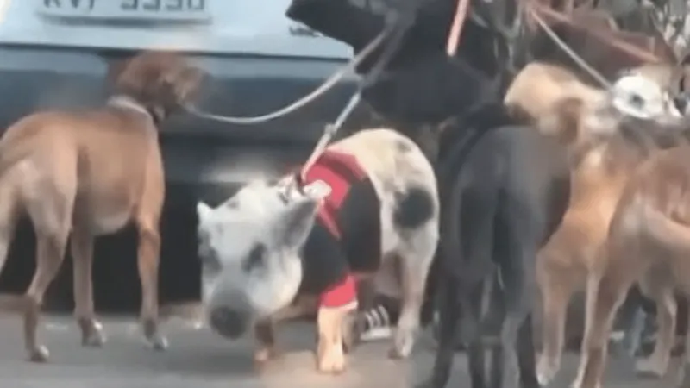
The distance between the camera and the leash @ (305, 97) comes out to 4.20 meters.
